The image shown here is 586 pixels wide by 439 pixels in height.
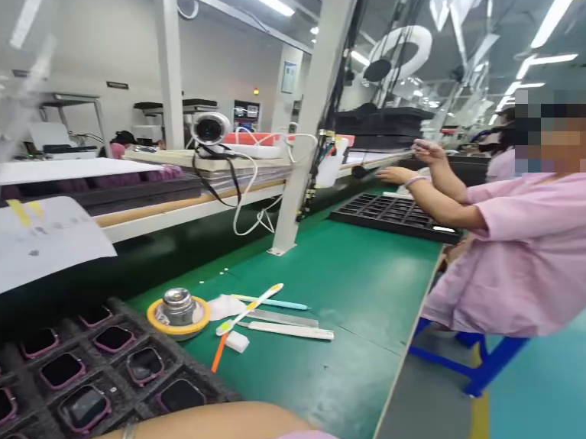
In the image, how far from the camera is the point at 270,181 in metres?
0.526

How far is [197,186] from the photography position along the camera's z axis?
348 millimetres

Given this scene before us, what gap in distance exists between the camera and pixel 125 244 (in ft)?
2.363

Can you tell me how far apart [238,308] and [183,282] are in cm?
15.0

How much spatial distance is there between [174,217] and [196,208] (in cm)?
4.1

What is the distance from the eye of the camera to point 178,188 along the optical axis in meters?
0.316

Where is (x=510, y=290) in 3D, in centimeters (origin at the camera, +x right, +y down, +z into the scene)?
(60.2, 28.0, 91.7)

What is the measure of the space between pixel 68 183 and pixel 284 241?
50.1 cm

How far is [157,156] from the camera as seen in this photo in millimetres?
424

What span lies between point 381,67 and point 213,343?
0.739 metres

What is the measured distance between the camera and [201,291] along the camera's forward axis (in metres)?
0.446

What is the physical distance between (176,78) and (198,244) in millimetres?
703

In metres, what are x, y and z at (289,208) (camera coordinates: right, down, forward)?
(-0.013, -0.034, 0.606)

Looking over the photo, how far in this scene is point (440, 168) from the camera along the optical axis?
44.11 inches

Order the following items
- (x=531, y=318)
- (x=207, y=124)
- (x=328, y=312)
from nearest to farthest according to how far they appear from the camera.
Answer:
(x=207, y=124)
(x=328, y=312)
(x=531, y=318)

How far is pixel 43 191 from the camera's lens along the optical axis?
0.203 m

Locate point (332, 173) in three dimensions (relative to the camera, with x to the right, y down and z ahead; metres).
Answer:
(0.077, -0.132, 0.599)

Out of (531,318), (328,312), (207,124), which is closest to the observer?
(207,124)

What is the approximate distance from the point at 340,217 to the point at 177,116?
0.693 meters

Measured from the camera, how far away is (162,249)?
29.87 inches

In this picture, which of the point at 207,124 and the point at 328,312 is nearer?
the point at 207,124

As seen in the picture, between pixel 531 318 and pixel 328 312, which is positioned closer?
pixel 328 312
